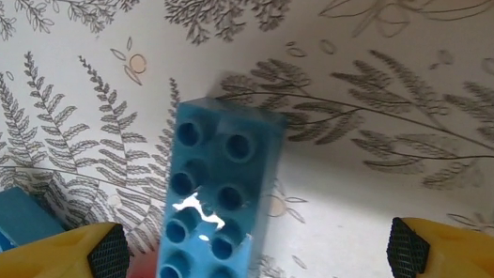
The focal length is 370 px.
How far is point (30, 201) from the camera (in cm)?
15.5
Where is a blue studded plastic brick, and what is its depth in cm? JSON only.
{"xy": [226, 142], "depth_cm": 10.8}
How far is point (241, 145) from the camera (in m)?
0.110
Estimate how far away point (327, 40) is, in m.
0.118
